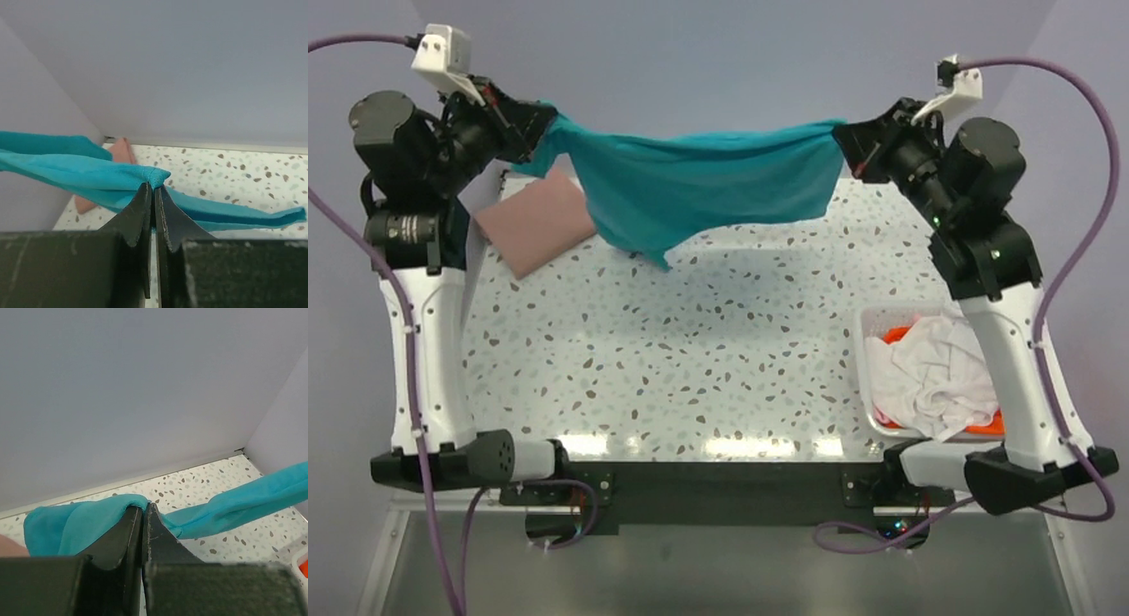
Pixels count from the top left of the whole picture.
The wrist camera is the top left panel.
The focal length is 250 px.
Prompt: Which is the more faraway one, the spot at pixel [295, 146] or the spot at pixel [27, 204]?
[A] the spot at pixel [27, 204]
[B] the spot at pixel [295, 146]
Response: A

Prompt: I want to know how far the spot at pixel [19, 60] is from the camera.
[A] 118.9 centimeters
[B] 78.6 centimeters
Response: B

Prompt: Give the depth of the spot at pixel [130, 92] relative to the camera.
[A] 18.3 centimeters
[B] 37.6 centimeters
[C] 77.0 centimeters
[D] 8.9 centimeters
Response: C

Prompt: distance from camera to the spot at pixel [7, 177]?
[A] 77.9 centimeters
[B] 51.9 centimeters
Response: A

